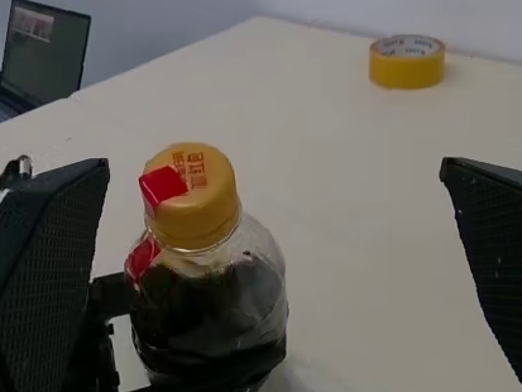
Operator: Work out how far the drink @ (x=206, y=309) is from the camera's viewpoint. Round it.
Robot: about 18 centimetres
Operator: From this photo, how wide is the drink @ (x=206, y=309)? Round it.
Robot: about 6 centimetres
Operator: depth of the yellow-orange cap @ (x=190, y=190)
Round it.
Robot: about 15 centimetres
